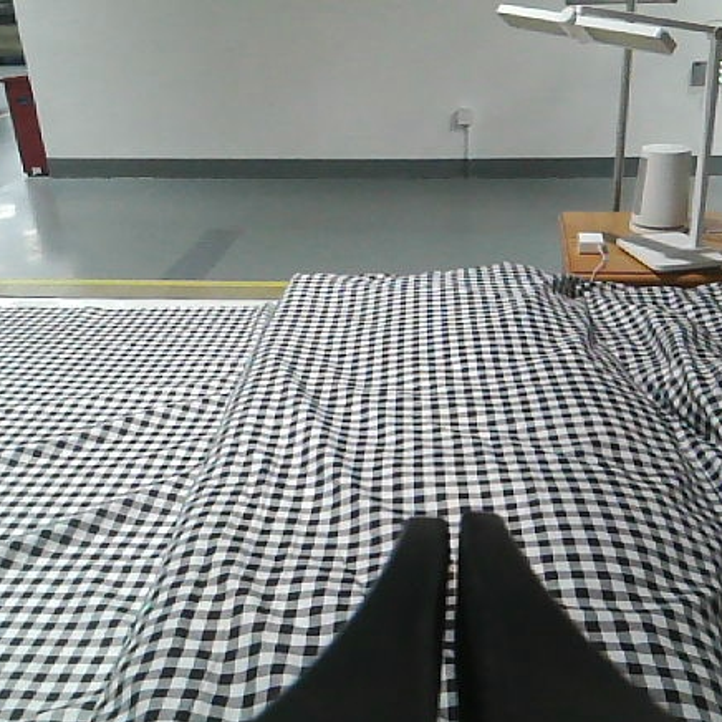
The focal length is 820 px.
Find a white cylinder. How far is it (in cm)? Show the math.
Pixel: (661, 189)
Opposite edges: (659, 228), (664, 144)
Apparent size = √((664 - 659)² + (228 - 144)²) = 84 px
Physical size ≈ 18.4 cm
Distance = focal length × physical size / apparent size = 820 × 18.4 / 84 = 179.6 cm
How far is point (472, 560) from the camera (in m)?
0.101
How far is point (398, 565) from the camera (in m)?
0.095
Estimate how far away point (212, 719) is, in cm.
55.9
